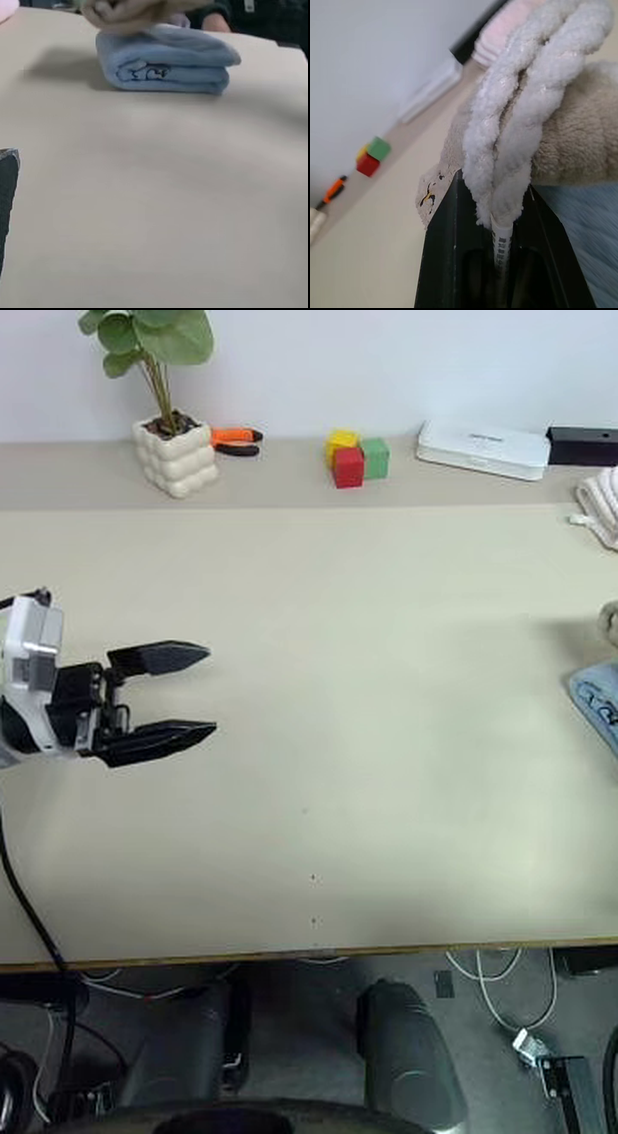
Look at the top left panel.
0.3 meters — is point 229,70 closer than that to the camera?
No
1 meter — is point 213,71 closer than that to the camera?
Yes
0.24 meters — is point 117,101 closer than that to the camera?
No
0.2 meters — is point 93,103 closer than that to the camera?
No
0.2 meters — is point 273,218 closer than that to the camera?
No
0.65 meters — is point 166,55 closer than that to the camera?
Yes
